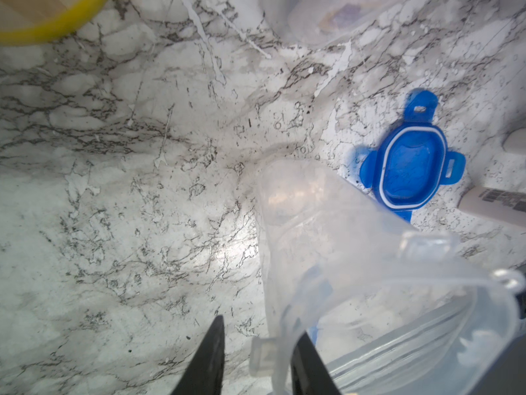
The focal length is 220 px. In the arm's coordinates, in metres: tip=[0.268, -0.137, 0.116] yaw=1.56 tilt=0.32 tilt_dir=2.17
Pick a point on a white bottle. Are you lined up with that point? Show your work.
White bottle: pixel (506, 207)
Going straight down, the gripper lands at: (252, 326)
Offset right in the image ≈ 0.277 m
Offset up in the image ≈ 0.007 m
Image right, in the arm's axes = (cos(yaw), sin(yaw)) = (cos(1.56), sin(1.56)) = (0.011, 1.000)
Image up, in the arm's axes = (-sin(yaw), cos(yaw)) = (-1.000, 0.011)
Move = offset right × image right + offset up × image up = 0.277 × (0.011, 1.000) + 0.007 × (-1.000, 0.011) = (-0.004, 0.277) m
Target = tip + move = (0.268, -0.137) + (-0.004, 0.277) = (0.264, 0.140) m
Length of the move = √((-0.004)² + 0.277²) = 0.277 m
Lined up (within 0.02 m)? 0.277 ≥ 0.02, so no
